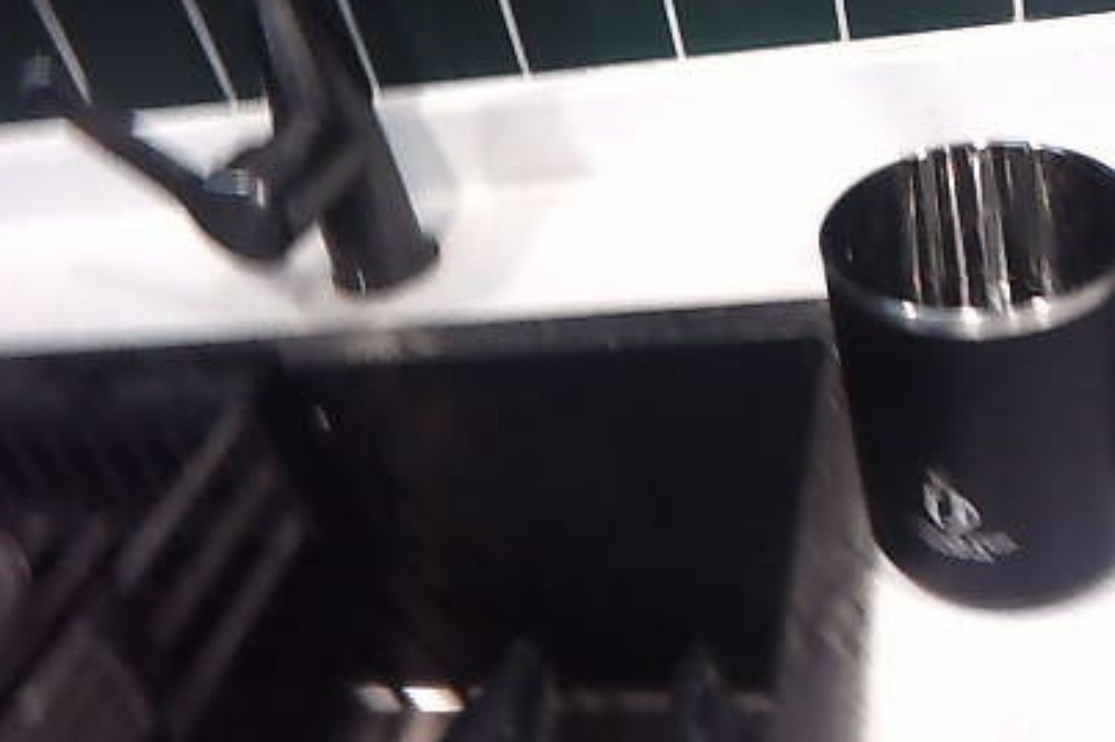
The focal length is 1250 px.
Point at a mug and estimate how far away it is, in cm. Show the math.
Location: (991, 272)
Edge pixels: (1023, 146), (1101, 574)
Apparent size = √((1101 - 1023)² + (574 - 146)²) = 435 px
Real size ≈ 12.2 cm
Depth = focal length · real size / apparent size = 1250 · 12.2 / 435 = 35.1 cm
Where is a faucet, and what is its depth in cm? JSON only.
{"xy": [322, 170], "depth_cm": 51.2}
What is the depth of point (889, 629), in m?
0.362
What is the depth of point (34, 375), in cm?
54.1
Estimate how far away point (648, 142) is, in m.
0.601
